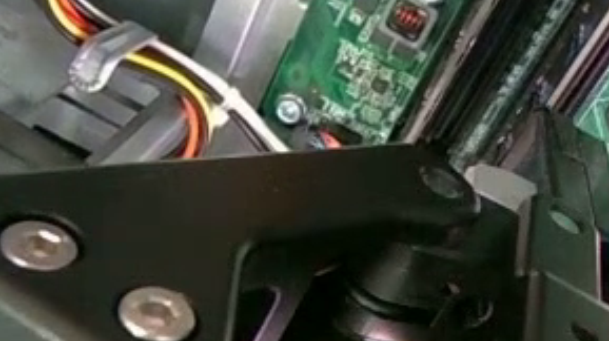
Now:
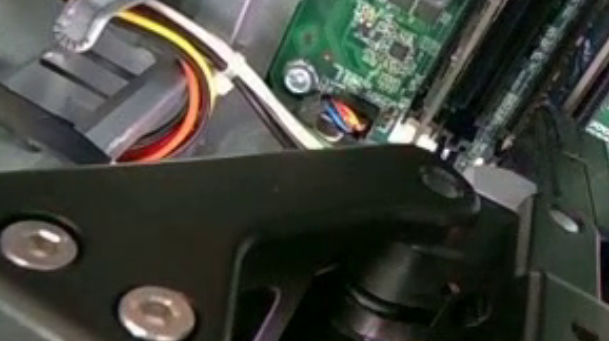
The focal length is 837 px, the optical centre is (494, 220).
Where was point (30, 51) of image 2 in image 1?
[47, 90]
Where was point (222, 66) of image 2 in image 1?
[219, 100]
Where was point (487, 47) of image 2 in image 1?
[458, 84]
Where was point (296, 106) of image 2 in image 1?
[286, 134]
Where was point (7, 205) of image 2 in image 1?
on the gripper
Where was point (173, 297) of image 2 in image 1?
on the gripper
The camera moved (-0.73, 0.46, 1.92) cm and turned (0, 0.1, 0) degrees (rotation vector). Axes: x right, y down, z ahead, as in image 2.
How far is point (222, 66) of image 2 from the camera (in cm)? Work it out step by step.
In image 1: (219, 100)
Lens distortion: small
Corrected for the turn = (219, 100) rotated by (0, -0.1, 0) degrees = (217, 100)
Disparity in y = 100 - 66 = 34 px
Pixels from centre = 100 - 220 = -120 px
Depth = (focal length * move down - pixels from centre * move ahead) / disparity = (837 * 0.46 - (-120) * 1.92) / 34 = (385.02 - (-230.4)) / 34 = 615.42 / 34 = 18.1 cm
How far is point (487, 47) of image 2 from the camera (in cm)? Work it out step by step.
In image 1: (458, 84)
Lens distortion: small
Corrected for the turn = (458, 84) rotated by (0, -0.1, 0) degrees = (457, 84)
Disparity in y = 84 - 47 = 37 px
Pixels from centre = 84 - 220 = -136 px
Depth = (focal length * move down - pixels from centre * move ahead) / disparity = (837 * 0.46 - (-136) * 1.92) / 37 = (385.02 - (-261.12)) / 37 = 646.14 / 37 = 17.5 cm
